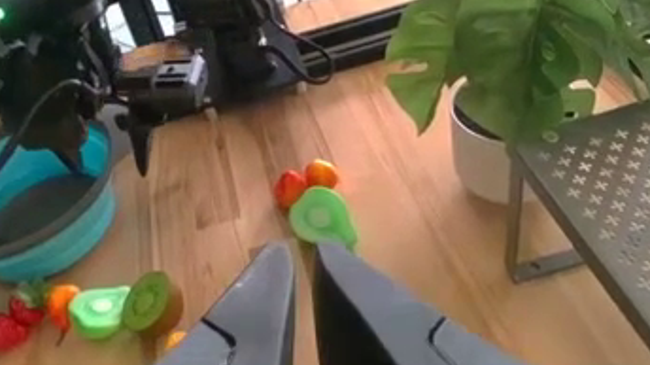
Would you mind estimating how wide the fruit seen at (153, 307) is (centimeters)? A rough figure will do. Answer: 5 centimeters.
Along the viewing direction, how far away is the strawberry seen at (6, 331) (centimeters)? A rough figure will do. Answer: 51 centimeters.
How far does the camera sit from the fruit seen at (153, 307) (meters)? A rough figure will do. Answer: 0.48 meters.
